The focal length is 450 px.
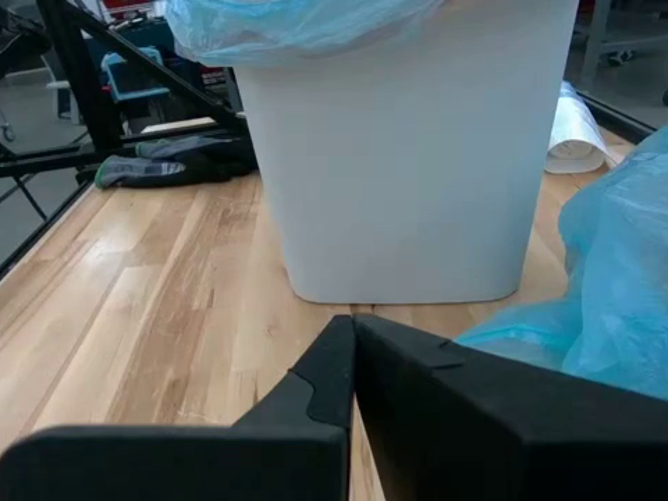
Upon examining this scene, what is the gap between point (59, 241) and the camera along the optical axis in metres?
0.515

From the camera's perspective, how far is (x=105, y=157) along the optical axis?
730 mm

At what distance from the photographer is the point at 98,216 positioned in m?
0.564

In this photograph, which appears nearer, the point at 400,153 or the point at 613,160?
the point at 400,153

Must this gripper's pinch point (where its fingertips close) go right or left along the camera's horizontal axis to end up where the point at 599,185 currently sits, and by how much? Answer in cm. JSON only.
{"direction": "right", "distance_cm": 12.5}

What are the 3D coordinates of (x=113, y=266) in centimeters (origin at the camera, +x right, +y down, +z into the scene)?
(-23.1, 1.7, 45.6)

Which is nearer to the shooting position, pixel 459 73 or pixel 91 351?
pixel 459 73

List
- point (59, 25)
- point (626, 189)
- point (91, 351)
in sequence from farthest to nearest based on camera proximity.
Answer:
point (59, 25) > point (91, 351) > point (626, 189)

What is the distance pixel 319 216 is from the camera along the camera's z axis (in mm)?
318

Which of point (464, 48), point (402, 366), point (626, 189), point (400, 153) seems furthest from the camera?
point (400, 153)

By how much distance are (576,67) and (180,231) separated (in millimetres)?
3756

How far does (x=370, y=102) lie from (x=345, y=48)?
36 mm

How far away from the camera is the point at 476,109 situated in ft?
0.866

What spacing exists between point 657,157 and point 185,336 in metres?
0.322

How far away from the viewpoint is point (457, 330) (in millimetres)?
328

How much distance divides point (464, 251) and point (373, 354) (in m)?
0.257

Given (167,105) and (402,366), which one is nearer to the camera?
(402,366)

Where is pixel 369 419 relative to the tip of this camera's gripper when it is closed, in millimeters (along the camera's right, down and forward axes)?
(3, 12, -26)

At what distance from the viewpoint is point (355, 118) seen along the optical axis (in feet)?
0.889

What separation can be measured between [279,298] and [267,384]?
0.305 ft

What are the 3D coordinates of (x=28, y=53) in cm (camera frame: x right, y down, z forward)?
(-58.5, -37.7, 82.2)

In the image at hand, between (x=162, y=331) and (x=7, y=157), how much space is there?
2.116 ft

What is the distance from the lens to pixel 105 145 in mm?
729

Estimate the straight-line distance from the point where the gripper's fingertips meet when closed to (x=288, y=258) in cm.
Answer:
24.7

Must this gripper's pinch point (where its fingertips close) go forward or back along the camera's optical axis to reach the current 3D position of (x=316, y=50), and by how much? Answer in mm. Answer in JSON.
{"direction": "forward", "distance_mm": 130}

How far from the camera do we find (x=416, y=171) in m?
0.289

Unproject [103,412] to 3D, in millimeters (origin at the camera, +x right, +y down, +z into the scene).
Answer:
(-158, 111, 297)
